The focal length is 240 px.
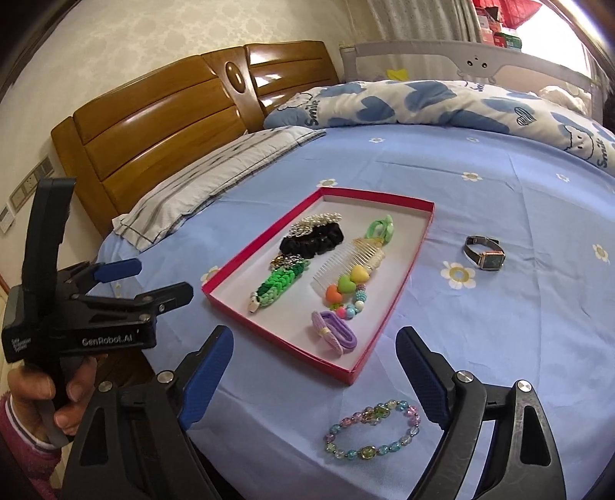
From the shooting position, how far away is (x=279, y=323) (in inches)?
9.68

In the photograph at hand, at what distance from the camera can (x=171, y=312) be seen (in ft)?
0.952

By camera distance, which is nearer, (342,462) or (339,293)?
(342,462)

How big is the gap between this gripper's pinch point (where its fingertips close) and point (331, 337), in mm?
67

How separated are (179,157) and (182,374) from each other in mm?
1004

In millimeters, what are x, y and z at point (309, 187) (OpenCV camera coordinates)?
(-6, -164, 489)

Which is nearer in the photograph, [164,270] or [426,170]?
[164,270]

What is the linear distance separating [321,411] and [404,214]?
30.5 centimetres

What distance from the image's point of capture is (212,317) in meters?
0.267

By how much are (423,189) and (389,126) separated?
52.8 cm

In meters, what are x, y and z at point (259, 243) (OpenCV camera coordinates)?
(-0.077, -0.030, 0.334)

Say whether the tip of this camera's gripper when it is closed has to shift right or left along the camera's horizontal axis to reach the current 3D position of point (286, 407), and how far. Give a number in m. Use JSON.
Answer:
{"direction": "left", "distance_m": 0.023}

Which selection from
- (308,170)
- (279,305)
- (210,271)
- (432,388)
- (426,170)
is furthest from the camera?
(308,170)

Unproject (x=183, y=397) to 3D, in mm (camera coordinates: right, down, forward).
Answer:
(-44, 45, 62)

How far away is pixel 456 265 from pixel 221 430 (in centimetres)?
31.0

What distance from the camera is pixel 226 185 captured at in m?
0.596

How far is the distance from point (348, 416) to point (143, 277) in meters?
0.431

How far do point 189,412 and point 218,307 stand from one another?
0.715ft

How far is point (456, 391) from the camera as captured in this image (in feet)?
0.212

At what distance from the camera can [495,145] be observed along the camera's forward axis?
1.619ft

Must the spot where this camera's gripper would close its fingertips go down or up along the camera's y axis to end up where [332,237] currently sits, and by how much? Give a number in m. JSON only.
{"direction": "up", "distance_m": 0.072}

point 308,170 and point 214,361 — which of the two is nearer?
point 214,361

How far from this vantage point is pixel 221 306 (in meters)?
0.250

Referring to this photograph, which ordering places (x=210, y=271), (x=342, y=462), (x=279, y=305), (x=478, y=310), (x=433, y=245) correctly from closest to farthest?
(x=342, y=462) → (x=478, y=310) → (x=279, y=305) → (x=433, y=245) → (x=210, y=271)

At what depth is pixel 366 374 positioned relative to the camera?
0.601 ft

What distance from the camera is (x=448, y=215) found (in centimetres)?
32.4

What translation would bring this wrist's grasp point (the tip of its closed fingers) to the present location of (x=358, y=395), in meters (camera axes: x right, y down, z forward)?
(0.036, 0.071, 0.041)
